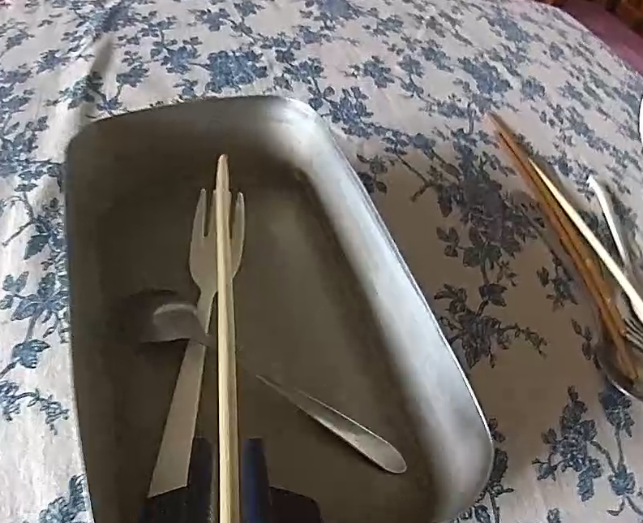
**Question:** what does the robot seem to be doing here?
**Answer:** it seems to be moving utensils into or out of a tray.

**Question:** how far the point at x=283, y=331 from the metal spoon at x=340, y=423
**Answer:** about 4.9 centimeters

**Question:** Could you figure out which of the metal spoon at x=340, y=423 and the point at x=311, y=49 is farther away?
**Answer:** the point at x=311, y=49

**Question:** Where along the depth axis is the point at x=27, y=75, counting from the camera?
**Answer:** about 34.2 centimeters

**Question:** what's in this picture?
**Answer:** a metal tray holding a fork, a spoon and a light wooden stick like a chopstick sits on a blue floral tablecloth, with more utensils off to the right and dark gripper fingers at the bottom.

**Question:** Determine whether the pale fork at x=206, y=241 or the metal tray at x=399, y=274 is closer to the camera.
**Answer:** the metal tray

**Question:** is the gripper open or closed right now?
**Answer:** it looks mostly closed, with its dark fingers close together around a chopstick.

